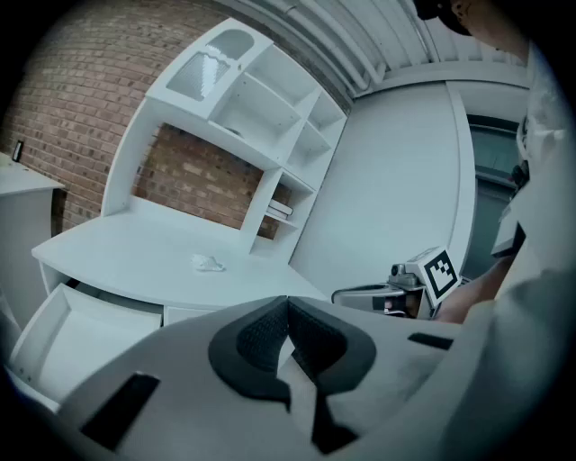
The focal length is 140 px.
Prompt: Next: the spot at <403, 271> or the spot at <237, 204>, which is closer to the camera?
Response: The spot at <403, 271>.

Prompt: What distance is there between the spot at <403, 271> and the spot at <275, 217>? Report lengths in inches.
Response: 24.3 inches.

Prompt: whats closer to the camera the spot at <275, 217> or the spot at <274, 336>
Response: The spot at <274, 336>.

